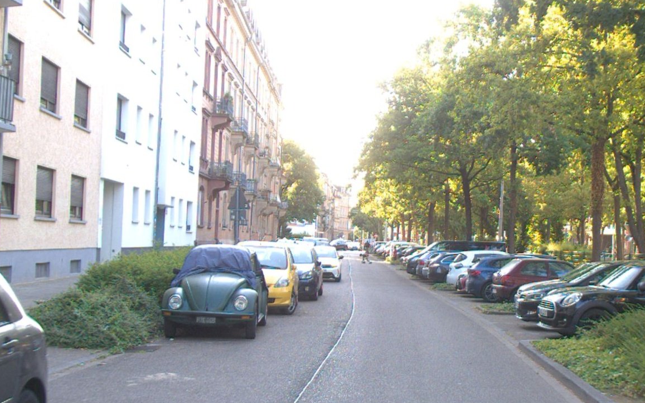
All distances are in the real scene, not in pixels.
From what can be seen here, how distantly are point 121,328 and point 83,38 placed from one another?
1626 cm

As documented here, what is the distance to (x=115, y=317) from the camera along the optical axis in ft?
45.9

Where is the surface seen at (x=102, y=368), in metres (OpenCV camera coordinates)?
(-2.75, 2.01, 11.50)

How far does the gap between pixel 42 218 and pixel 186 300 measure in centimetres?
1158

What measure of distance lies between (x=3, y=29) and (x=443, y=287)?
19.9 meters

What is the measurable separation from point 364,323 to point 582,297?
15.5ft

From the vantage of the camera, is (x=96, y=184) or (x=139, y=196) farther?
(x=139, y=196)

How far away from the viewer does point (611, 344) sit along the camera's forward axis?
11.9 m

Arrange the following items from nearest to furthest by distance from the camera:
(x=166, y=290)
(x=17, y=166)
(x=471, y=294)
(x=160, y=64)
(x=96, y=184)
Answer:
(x=166, y=290) → (x=17, y=166) → (x=96, y=184) → (x=471, y=294) → (x=160, y=64)

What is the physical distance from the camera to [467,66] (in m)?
23.7

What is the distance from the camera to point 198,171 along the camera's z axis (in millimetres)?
49550

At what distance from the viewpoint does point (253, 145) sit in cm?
7422

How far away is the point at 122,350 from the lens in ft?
43.2

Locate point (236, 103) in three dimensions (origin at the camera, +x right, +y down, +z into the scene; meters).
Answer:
(-6.14, -6.73, 66.07)

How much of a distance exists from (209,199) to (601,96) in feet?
123

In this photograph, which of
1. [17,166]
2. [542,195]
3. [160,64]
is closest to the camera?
[17,166]

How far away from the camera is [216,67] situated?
55.9 meters

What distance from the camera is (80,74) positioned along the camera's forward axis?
27843 millimetres

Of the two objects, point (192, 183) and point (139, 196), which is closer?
point (139, 196)

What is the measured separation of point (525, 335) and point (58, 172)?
14.8 m

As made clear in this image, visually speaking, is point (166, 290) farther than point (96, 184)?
No

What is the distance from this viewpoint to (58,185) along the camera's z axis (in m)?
25.9

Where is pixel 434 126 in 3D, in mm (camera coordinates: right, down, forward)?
(4509, -2878, 36105)
